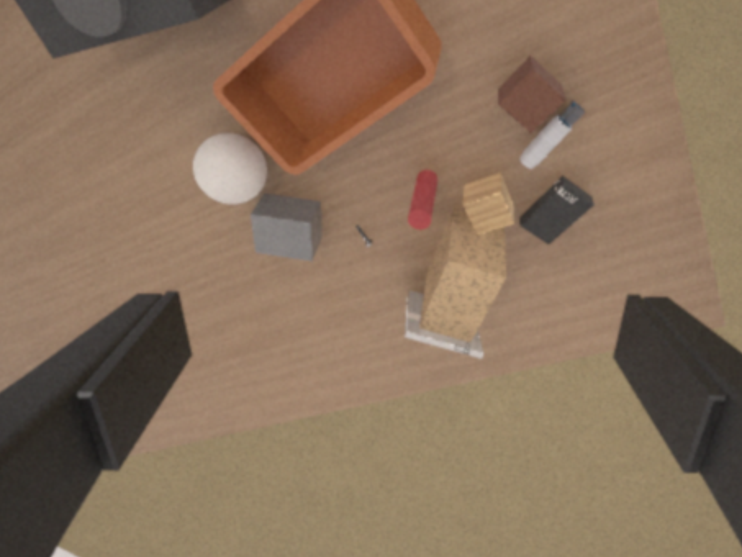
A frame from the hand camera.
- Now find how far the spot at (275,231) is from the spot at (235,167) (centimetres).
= 7.2
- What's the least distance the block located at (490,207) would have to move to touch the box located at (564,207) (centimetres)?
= 1.3
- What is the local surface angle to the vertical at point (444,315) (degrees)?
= 90
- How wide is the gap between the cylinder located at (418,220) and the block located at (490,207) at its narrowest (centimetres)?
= 2.3
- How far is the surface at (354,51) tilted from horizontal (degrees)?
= 0
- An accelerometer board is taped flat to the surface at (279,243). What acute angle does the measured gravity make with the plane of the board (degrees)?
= 90
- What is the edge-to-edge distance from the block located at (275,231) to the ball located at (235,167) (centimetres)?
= 1.2
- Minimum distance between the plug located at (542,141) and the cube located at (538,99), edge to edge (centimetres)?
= 1.3
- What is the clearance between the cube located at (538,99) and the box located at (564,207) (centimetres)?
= 5.9
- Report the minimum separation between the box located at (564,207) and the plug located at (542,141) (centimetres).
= 2.5
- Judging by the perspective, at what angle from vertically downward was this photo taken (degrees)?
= 43
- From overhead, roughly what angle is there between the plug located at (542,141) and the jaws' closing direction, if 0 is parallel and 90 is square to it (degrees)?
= 58
